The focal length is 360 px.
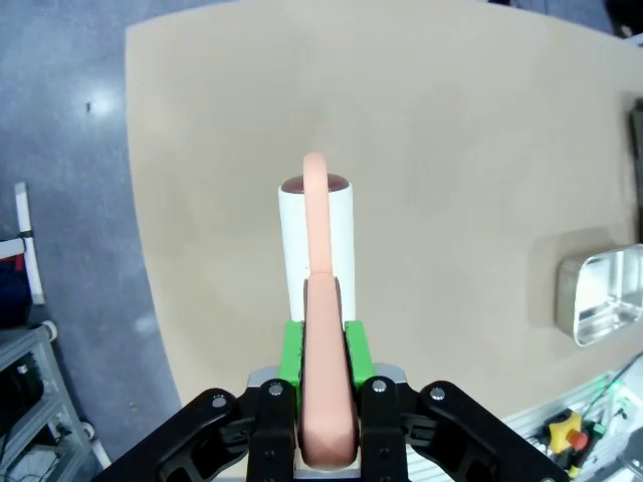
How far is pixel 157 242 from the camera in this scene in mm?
367

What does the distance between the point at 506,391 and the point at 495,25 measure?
505 mm

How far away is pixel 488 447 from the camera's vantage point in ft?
0.265

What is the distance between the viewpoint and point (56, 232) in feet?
3.519

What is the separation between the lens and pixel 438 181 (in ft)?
1.299

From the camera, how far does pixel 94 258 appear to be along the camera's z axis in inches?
43.54

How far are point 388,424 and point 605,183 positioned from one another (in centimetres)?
55.7

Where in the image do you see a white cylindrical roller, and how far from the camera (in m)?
(316,235), 0.170 m

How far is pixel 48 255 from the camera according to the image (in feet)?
3.537

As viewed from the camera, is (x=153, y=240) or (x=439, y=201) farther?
(x=439, y=201)

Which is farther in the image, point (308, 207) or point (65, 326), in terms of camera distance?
point (65, 326)

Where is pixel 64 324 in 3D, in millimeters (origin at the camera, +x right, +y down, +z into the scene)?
(-967, 296, 1121)

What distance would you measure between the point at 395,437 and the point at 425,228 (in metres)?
0.339

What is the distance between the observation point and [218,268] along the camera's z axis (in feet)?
1.244

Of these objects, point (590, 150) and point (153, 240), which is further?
point (590, 150)

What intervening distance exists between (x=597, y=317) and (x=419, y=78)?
45.0 cm

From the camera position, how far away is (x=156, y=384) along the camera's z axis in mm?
1203

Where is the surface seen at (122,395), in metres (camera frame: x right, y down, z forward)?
(-0.770, 0.577, 1.191)
